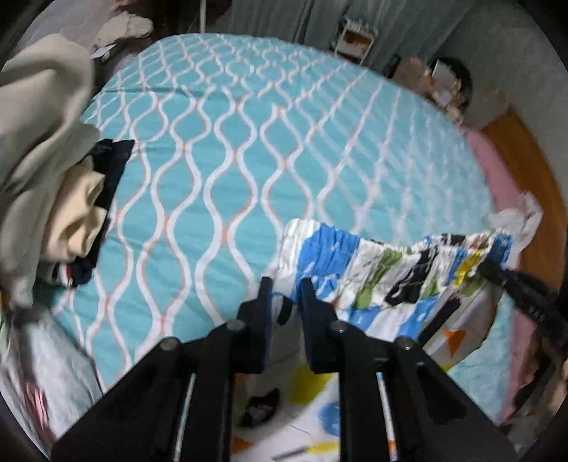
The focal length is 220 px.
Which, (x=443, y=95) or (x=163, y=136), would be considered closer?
(x=163, y=136)

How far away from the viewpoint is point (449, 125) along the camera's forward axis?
2.477 feet

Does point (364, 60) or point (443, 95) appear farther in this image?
point (364, 60)

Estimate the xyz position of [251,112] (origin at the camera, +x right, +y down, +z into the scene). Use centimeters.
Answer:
(-7.4, -27.6, 44.3)

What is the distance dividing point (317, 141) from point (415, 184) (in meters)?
0.283

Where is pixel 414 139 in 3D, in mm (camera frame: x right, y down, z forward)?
(424, -302, 570)

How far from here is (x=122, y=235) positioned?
0.290 m

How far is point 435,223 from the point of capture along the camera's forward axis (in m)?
0.452

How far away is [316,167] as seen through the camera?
41.9 centimetres

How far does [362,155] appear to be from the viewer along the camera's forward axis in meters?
0.467

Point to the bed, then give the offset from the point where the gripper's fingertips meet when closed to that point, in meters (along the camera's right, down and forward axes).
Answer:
[249,160], offset (-0.065, -0.170, 0.260)

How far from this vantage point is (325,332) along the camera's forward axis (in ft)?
0.257

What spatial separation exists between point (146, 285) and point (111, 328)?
102 millimetres

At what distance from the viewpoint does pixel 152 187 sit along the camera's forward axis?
33.0 cm

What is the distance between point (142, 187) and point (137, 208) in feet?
0.137

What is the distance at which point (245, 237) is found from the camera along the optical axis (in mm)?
337

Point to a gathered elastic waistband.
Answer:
(408, 249)

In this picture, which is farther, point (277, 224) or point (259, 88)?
point (259, 88)

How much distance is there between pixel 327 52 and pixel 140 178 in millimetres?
1943
